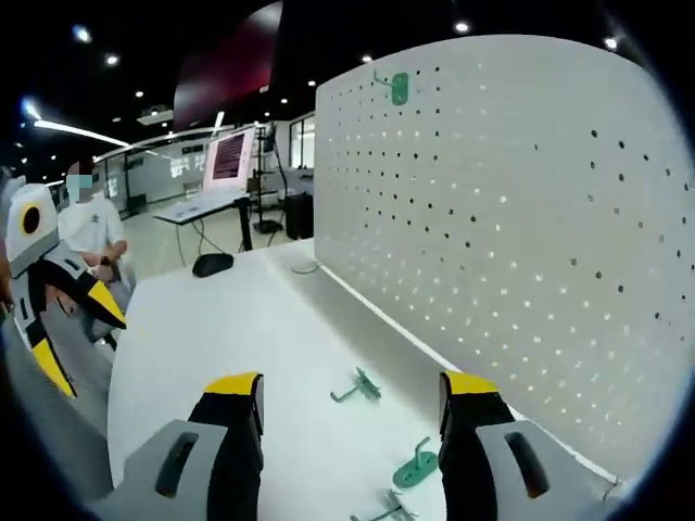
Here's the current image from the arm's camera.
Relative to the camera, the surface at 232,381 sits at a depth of 9 cm.
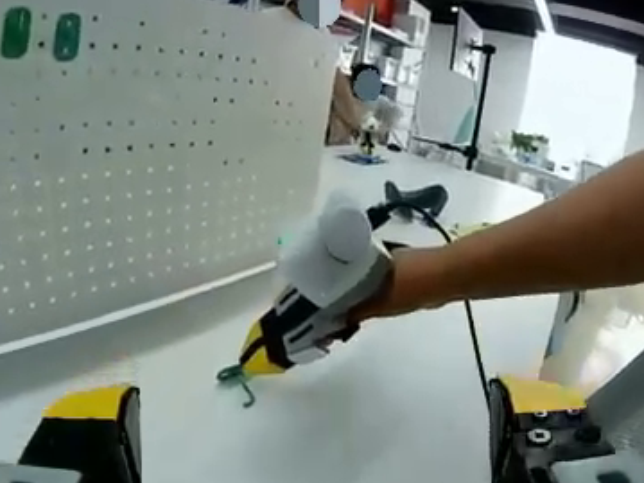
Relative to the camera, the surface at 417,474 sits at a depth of 28 cm.
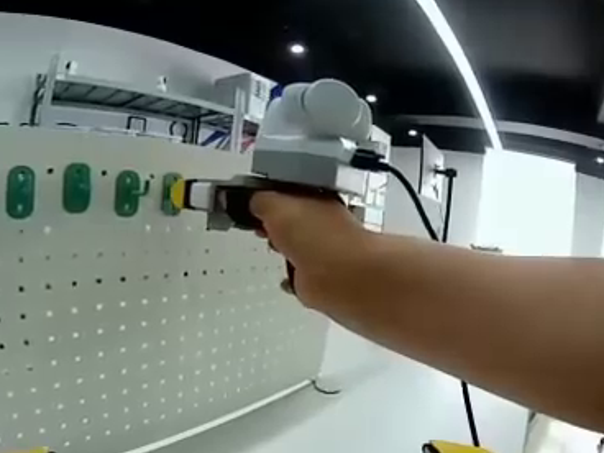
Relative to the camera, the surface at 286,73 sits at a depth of 390 cm.
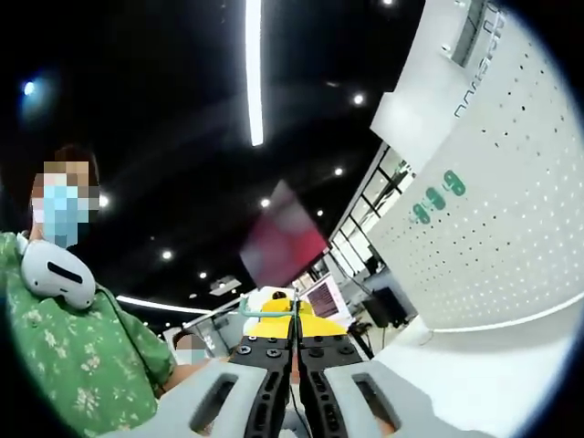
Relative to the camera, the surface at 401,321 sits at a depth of 201 cm.
